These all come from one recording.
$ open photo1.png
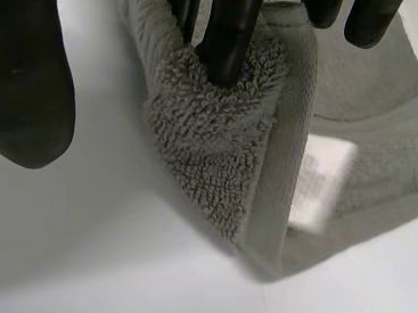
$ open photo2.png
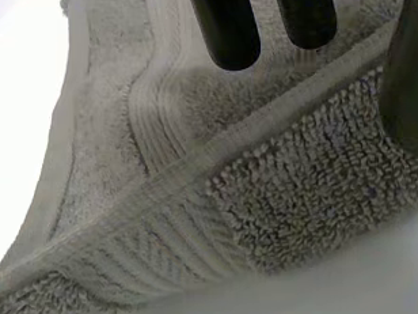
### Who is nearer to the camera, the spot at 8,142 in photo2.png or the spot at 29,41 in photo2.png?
spot at 8,142 in photo2.png

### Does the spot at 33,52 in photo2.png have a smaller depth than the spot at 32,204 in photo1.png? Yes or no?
No.

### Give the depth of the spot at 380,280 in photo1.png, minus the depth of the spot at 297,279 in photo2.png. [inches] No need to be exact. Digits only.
5

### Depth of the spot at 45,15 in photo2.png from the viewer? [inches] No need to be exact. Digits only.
18

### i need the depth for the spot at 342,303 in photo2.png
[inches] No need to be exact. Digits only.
6

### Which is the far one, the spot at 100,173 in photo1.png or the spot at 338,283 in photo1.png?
spot at 338,283 in photo1.png

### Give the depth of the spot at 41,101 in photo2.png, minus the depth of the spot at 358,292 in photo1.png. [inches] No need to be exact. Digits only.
4

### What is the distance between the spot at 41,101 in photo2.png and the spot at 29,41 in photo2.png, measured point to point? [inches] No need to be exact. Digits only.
4

